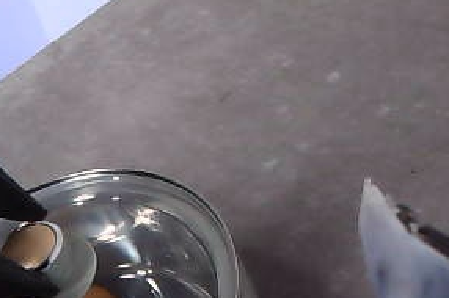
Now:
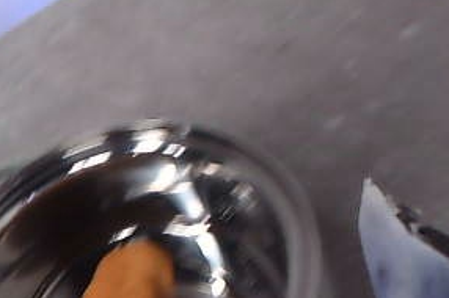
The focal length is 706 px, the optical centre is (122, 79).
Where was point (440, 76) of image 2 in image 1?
[362, 113]
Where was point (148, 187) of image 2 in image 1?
[96, 236]
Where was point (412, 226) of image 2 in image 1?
on the gripper
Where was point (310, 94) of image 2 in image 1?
[248, 140]
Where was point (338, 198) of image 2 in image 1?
[275, 233]
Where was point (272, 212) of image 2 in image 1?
[200, 247]
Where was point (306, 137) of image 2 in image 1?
[246, 179]
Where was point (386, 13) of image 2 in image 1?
[314, 60]
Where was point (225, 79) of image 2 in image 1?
[171, 131]
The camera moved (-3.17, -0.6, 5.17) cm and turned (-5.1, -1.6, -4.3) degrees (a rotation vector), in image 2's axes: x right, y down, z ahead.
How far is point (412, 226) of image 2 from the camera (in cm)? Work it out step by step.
Same point in image 1: it moves with the camera, so can't triangulate
Estimated depth ≈ 11.7 cm
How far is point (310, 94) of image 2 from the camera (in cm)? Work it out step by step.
Same point in image 1: (248, 140)
Lens distortion: small
Corrected for the turn = (248, 140) rotated by (5.1, 1.6, 4.3) degrees = (265, 87)
Shift in x = 265 - 310 = -45 px
Pixels from centre = 265 - 122 = 143 px
Depth = (focal length × move right - pixels from centre × move ahead) / shift = (706 × (-3.17) - 143 × 5.17) / (-45) = (-2238.02 - 739.31) / (-45) = -2977.33 / (-45) = 66.2 cm
